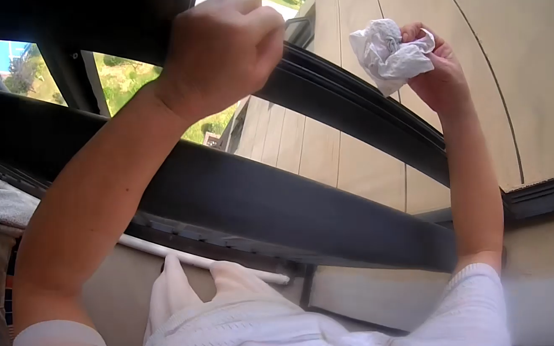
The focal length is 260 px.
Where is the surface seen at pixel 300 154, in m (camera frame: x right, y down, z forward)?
(0.206, -0.163, 2.242)

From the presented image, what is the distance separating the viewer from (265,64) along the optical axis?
18.4cm

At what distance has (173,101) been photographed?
167mm

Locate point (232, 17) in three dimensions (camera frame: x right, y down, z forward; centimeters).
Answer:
(-2.6, -10.2, 14.6)

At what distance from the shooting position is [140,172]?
0.17 metres

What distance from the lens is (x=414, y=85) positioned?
26.9 centimetres

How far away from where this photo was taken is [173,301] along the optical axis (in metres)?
0.47

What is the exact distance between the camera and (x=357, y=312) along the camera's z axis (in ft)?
2.88

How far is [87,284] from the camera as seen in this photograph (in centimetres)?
80.9

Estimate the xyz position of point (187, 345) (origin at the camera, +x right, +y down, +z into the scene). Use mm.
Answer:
(-89, 177, 213)

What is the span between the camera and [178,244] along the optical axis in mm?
1042

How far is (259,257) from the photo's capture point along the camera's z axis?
1.22 m
